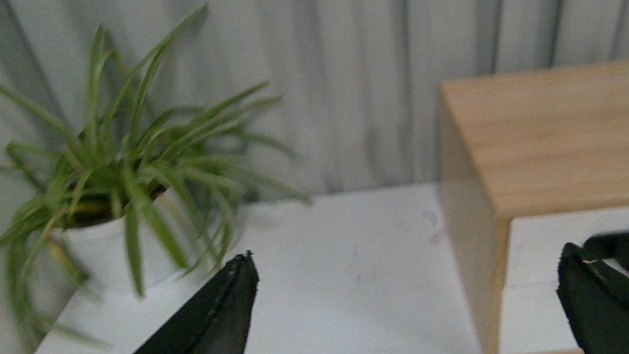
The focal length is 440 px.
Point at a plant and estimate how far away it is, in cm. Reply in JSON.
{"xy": [128, 154], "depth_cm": 56.3}
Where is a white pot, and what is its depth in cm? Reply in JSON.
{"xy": [96, 247], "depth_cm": 51.0}
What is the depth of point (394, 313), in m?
0.51
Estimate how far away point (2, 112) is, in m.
0.53
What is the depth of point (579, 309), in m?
0.09
